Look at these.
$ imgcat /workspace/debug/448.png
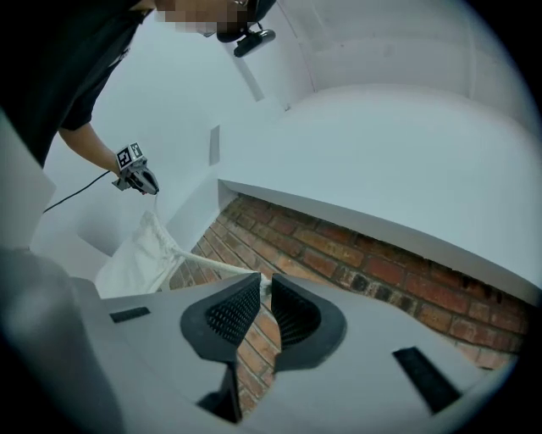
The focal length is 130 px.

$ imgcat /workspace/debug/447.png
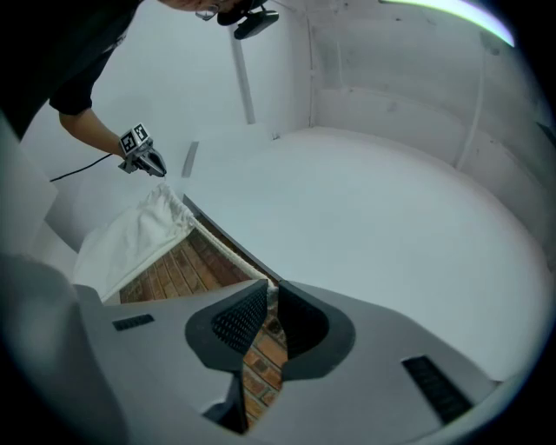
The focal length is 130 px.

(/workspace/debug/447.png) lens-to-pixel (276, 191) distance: 54.9cm
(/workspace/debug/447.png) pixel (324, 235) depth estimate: 36.8cm
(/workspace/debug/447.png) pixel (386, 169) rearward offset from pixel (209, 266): 8.5cm
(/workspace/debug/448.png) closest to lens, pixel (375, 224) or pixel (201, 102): Pixel (375, 224)
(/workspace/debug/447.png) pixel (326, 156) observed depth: 74.8cm
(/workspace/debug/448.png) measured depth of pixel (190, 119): 58.8cm
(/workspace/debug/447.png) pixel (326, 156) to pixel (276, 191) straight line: 45.7cm
